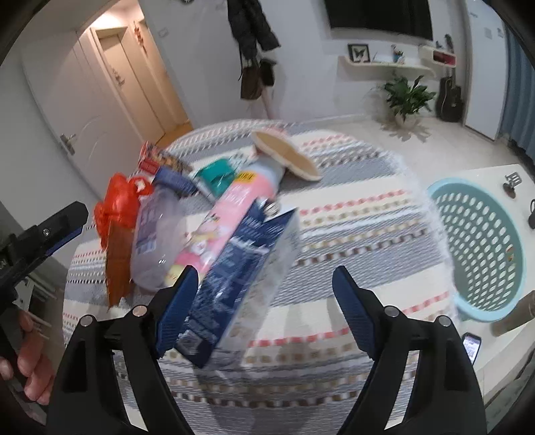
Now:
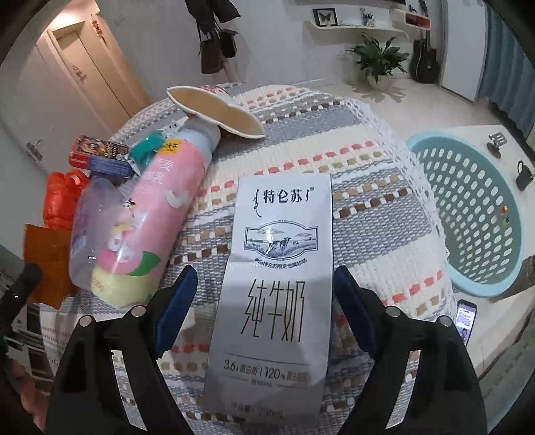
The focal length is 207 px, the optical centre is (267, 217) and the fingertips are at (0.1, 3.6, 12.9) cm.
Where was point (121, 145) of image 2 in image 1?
[184, 162]
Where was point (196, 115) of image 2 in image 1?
[271, 156]
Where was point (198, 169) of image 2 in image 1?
[268, 199]
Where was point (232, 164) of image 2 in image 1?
[294, 198]
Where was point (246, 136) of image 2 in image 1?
[307, 178]
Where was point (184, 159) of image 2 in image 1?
[258, 189]
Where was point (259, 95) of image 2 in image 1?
[312, 139]
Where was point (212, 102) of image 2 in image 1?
[284, 147]
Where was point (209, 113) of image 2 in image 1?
[281, 155]
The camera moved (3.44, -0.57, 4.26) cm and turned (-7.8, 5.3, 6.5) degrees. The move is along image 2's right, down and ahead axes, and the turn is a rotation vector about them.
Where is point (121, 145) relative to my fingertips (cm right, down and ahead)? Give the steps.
Same point in image 1: (184, 162)
Lens distortion: too large to triangulate
Depth ≈ 22.0 cm
Right of the camera ≈ -20.2 cm
Down from the camera ≈ -9.9 cm
Offset = (right, down, depth) − fingertips = (-20.2, -9.9, 22.0) − (0.1, 3.6, 12.9) = (-20.3, -13.5, 9.1) cm
Between the fingers? no
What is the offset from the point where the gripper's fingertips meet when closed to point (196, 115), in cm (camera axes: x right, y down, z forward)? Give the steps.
Same point in image 1: (271, 156)
Lens distortion: too large to triangulate
Depth ≈ 14.7 cm
Right of the camera ≈ -5.8 cm
Down from the camera ≈ -8.3 cm
Offset = (right, down, depth) − fingertips = (-5.8, -8.3, 14.7) − (0.1, 3.6, 12.9) = (-5.9, -11.9, 1.8) cm
Between the fingers? no
